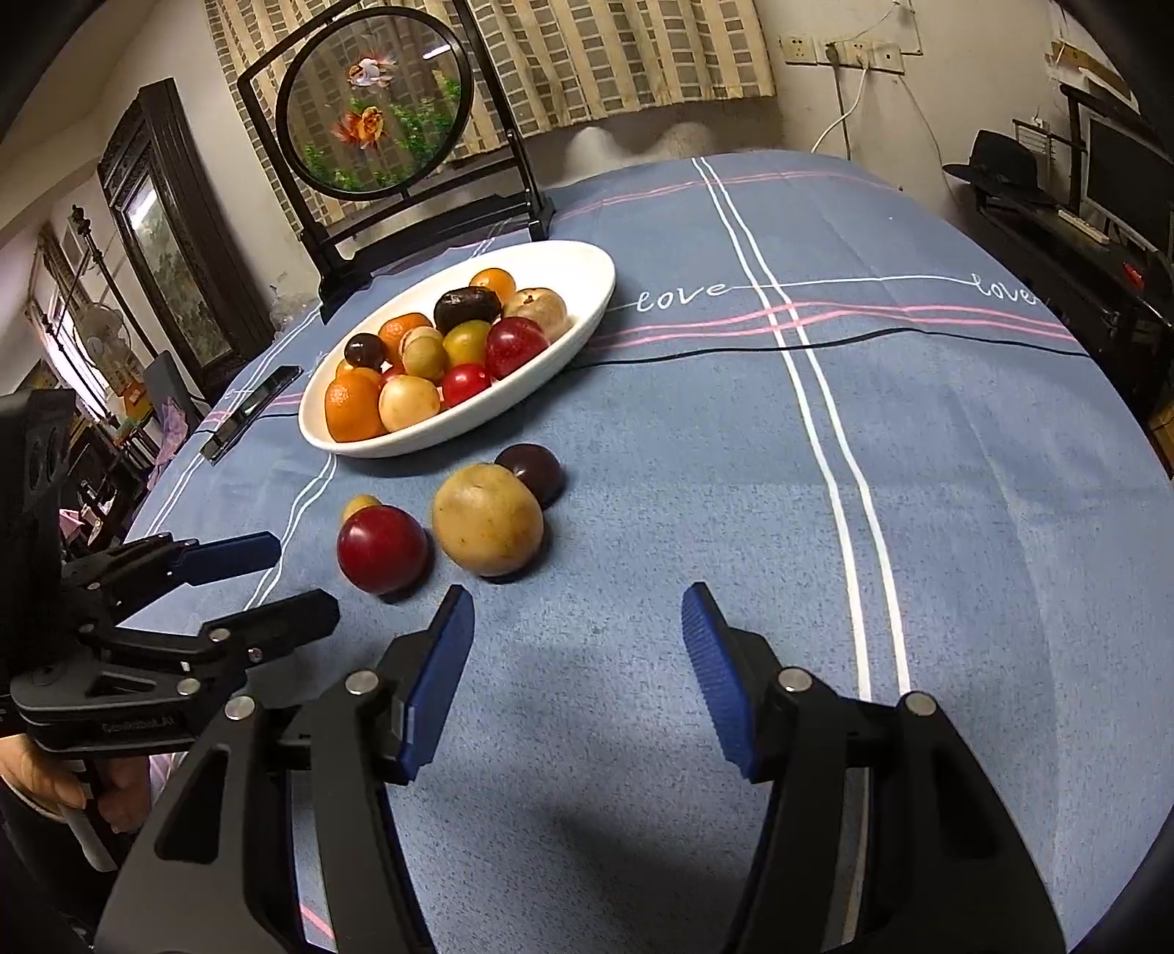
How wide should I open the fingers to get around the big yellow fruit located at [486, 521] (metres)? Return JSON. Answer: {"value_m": 0.045}
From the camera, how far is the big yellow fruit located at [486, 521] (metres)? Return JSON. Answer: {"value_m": 0.161}
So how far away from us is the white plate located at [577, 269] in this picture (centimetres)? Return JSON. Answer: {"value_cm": 32.1}
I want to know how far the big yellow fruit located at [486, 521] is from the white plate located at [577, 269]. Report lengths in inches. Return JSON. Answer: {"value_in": 9.4}
